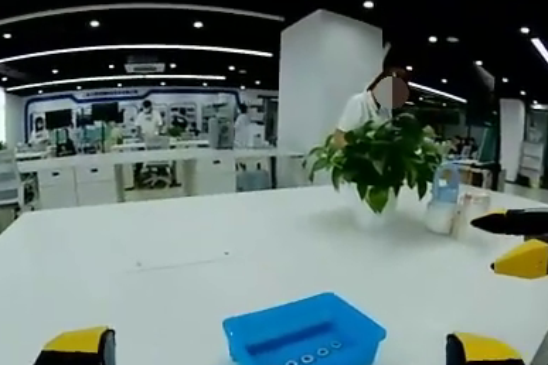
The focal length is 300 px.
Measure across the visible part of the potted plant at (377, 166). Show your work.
Physical span ≈ 26.8 cm
Endpoints: (363, 124), (392, 212)
Span in pixels = √((392 - 363)² + (212 - 124)²) = 93 px
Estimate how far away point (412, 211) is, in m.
1.014
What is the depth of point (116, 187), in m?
2.412
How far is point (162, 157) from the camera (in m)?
2.701
